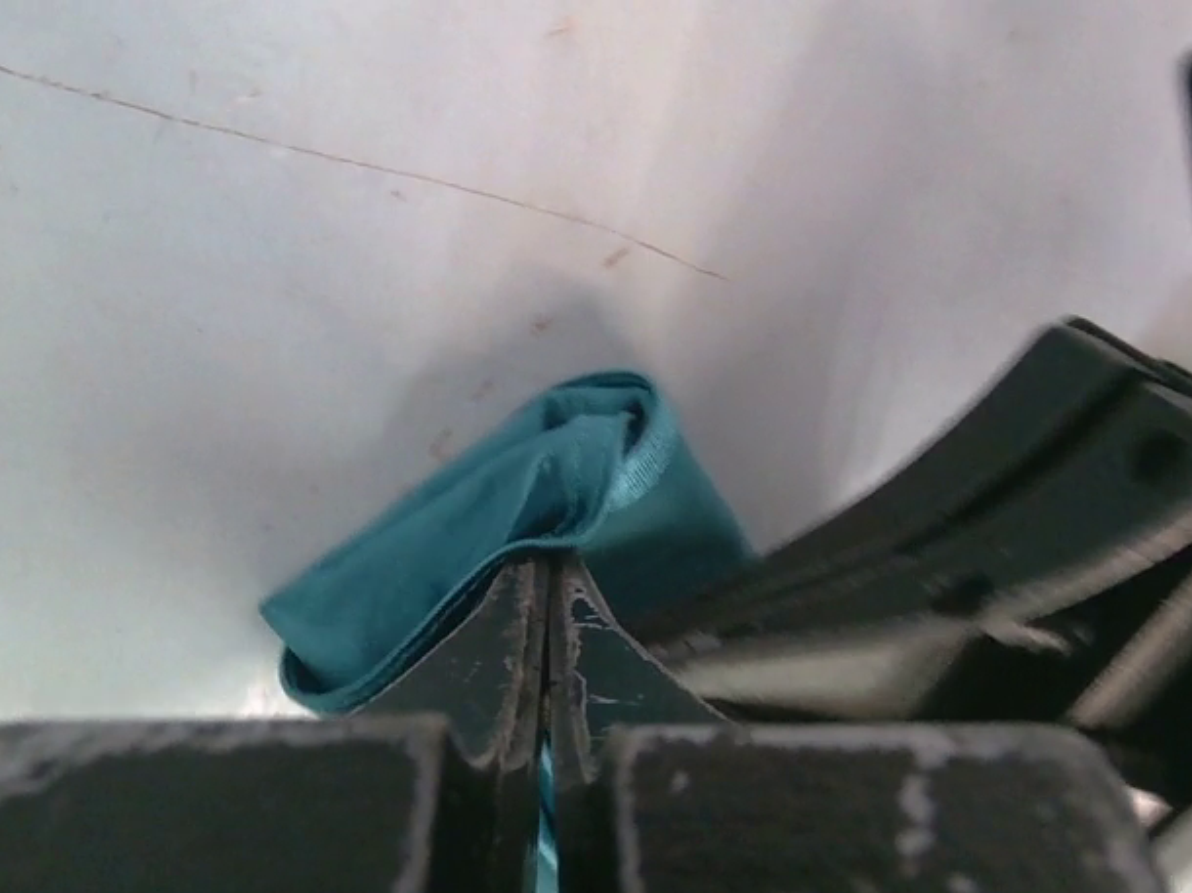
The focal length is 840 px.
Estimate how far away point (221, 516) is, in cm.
12.2
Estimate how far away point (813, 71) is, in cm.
16.7
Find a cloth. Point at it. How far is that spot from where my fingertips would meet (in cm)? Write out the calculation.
Where the fingertips would meet: at (550, 573), depth ≈ 14.9 cm
Cloth: at (587, 483), depth ≈ 14.3 cm
Forward = object depth - fingertip depth = 14.3 - 14.9 = -0.6 cm
Right of the fingertips ≈ 0.6 cm
Down from the fingertips ≈ -1.6 cm
Total distance = sqrt(forward^2 + right^2 + down^2) = sqrt((-0.6)^2 + 0.6^2 + (-1.6)^2) = 1.8 cm
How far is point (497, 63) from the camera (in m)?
0.127
